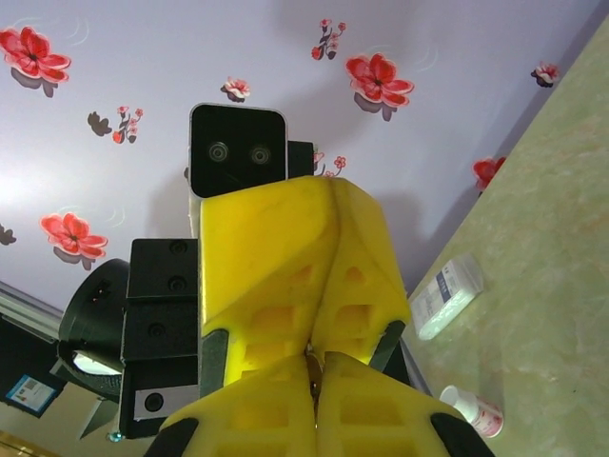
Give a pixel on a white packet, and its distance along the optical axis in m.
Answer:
(445,295), 0.474 m

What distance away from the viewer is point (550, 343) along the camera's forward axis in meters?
0.33

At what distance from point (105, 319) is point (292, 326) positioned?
0.15m

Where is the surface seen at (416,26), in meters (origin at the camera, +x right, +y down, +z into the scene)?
(0.174, -0.324, 0.586)

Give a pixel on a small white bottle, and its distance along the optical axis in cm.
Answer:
(473, 409), 32.6 cm

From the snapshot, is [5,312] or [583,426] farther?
[5,312]

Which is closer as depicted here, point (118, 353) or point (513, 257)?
point (118, 353)

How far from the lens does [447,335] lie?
0.47m

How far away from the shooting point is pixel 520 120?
0.62 m

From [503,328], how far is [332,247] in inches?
15.44

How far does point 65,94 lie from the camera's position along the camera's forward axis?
1.983 feet

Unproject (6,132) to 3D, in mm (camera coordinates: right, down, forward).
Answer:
(-506, -162, 616)

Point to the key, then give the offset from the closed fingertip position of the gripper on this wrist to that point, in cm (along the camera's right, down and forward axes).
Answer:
(314, 369), offset (0.0, -0.5, -1.1)

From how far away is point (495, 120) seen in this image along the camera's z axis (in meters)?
0.62

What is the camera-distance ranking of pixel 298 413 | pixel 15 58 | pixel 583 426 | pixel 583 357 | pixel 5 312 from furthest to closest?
pixel 5 312 → pixel 15 58 → pixel 583 357 → pixel 583 426 → pixel 298 413

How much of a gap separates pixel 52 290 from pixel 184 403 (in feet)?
2.29

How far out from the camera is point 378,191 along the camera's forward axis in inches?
25.40

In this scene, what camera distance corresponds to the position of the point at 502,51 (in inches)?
23.43

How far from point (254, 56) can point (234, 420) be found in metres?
0.62

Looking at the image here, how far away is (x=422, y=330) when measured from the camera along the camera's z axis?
1.623ft
